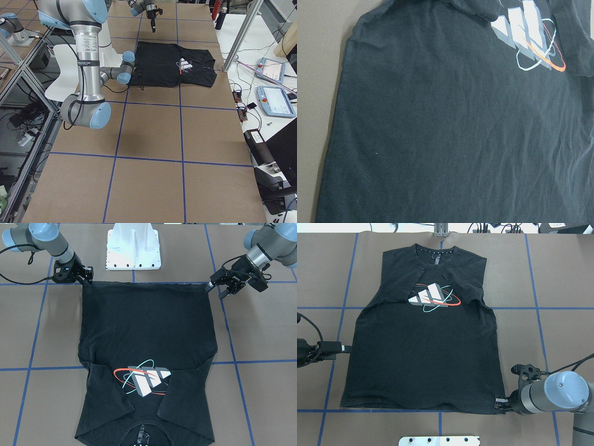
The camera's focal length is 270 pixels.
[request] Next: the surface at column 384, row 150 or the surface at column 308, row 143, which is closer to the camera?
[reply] The surface at column 308, row 143.
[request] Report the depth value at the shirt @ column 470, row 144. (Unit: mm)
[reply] 341 mm from the camera.
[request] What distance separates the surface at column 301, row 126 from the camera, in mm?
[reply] It's roughly 220 mm from the lens.
